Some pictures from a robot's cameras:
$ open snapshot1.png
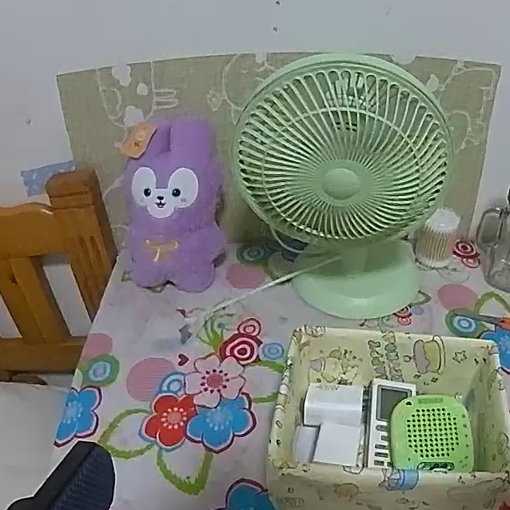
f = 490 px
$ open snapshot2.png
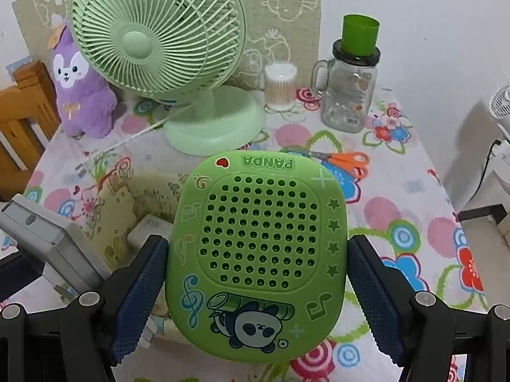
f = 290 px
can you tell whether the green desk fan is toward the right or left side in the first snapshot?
Right.

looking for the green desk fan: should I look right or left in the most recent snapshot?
Left.

